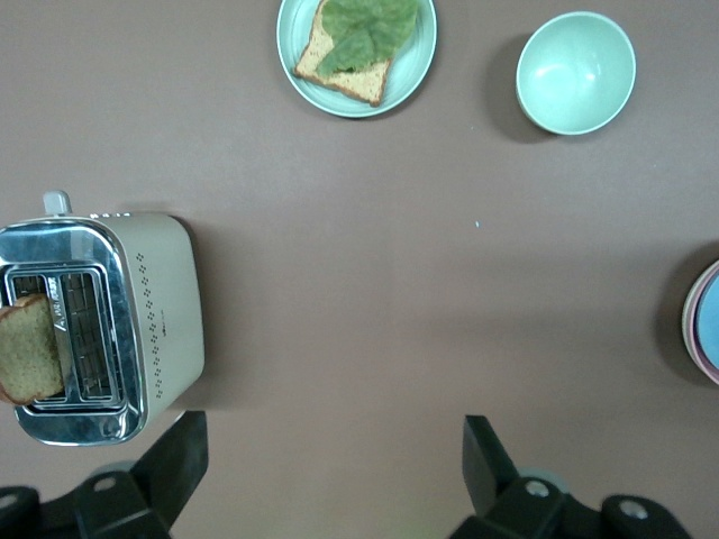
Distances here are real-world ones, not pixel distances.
How far off is the spot at 535,29 from the spot at 137,482? A rough figure will do. Reply in plain English.
=> The direct distance between the spot at 137,482 and the spot at 535,29 works out to 63 cm.
Would the spot at 416,484 be more than 100 cm from the camera in this shot? Answer yes or no.
=> No.
Give me the range from the camera to the spot at 526,255. A rough figure will do. Reply in plain English.
=> Relative to the camera, the spot at 526,255 sits at a depth of 59 cm.
Please estimate how far the spot at 202,55 lies from the spot at 526,255. A rough figure will do. Reply in plain English.
=> Measured in 3D, the distance from the spot at 202,55 to the spot at 526,255 is 51 cm.
What is the distance between the camera and the spot at 202,55? A rough figure will do. Reply in plain English.
=> The spot at 202,55 appears at a camera distance of 57 cm.
Estimate how far from the lens the spot at 619,364 is. A rough figure will do. Reply in plain English.
=> The spot at 619,364 sits 60 cm from the camera.
